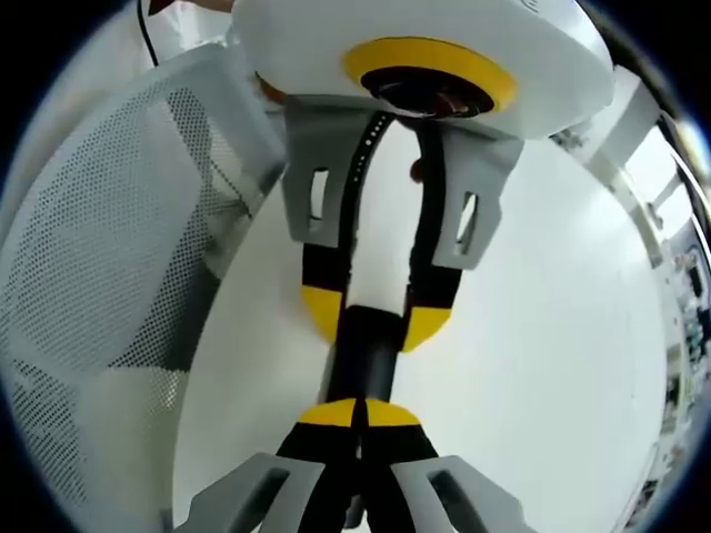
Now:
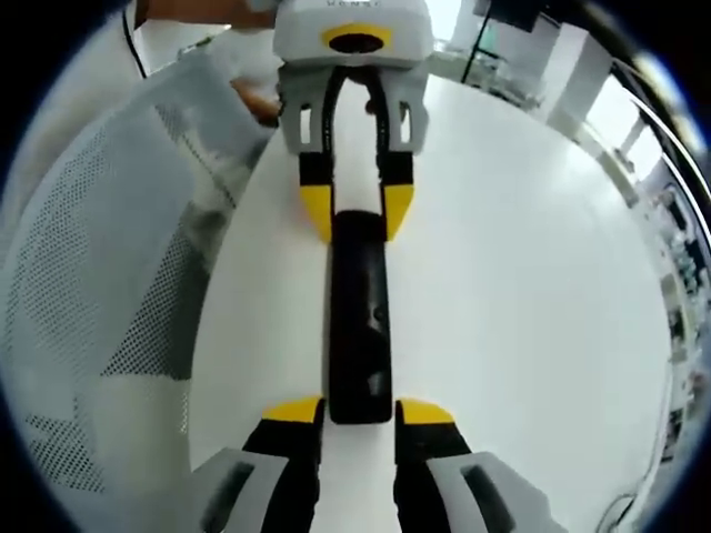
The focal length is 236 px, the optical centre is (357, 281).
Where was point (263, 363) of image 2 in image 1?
[246, 452]
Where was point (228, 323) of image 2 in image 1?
[212, 404]
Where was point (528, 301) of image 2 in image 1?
[531, 418]
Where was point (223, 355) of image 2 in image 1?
[207, 432]
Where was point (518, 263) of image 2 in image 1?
[536, 375]
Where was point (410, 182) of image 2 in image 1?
[448, 306]
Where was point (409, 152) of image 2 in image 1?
[459, 269]
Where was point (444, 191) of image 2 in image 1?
[483, 278]
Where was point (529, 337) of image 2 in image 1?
[518, 454]
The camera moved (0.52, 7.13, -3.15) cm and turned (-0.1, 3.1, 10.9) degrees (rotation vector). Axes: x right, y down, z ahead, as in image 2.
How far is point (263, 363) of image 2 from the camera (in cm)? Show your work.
In image 1: (246, 452)
Lens distortion: too large to triangulate
Estimated depth ~ 14.2 cm
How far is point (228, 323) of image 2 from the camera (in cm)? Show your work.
In image 1: (212, 404)
Lens distortion: too large to triangulate
Estimated depth ~ 14.9 cm
